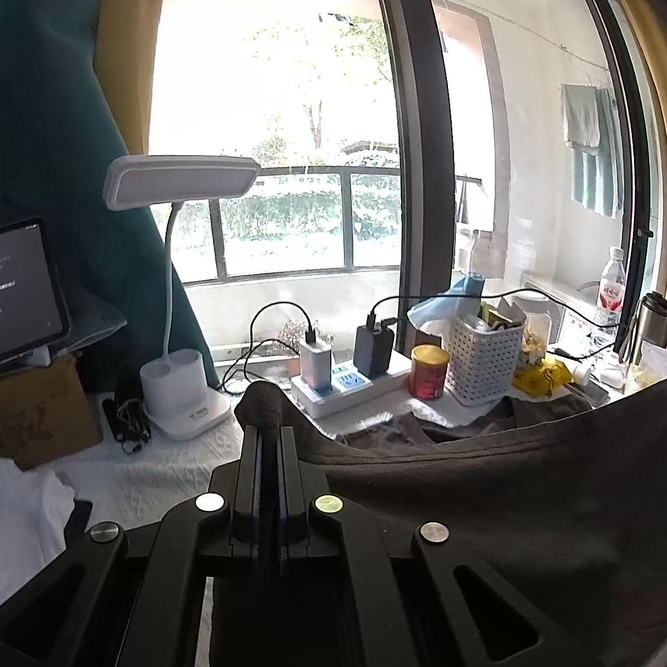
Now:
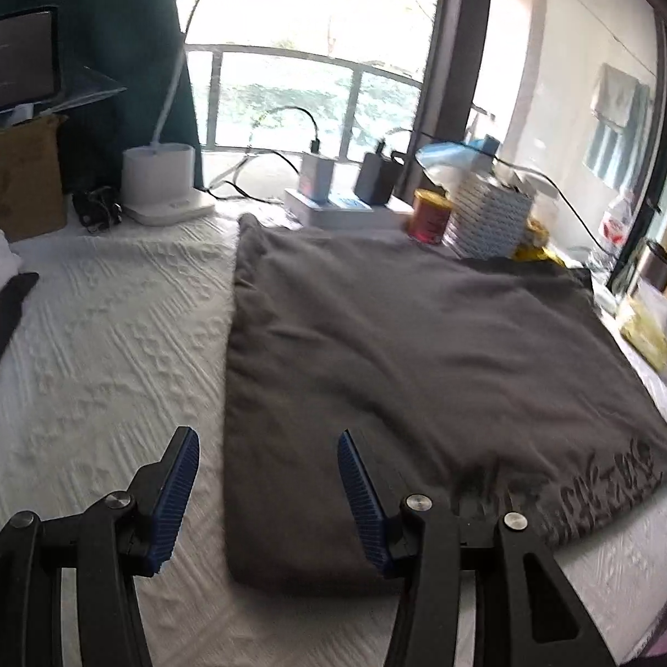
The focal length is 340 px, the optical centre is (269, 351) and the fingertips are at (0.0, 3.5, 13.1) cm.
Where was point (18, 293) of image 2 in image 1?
[80, 524]
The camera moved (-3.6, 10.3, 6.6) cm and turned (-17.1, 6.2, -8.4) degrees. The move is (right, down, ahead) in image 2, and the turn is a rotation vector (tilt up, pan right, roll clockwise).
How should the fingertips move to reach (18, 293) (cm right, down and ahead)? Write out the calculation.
Same point in image 1: (80, 524)
Lens distortion: too large to triangulate
Depth ≈ 20.8 cm
Right of the camera ≈ -19.5 cm
Down from the camera ≈ -4.5 cm
Offset = (right, down, depth) - fingertips = (-19.5, -4.5, 20.8) - (0.0, 3.5, 13.1) = (-19.5, -8.0, 7.7) cm
Between the fingers? no
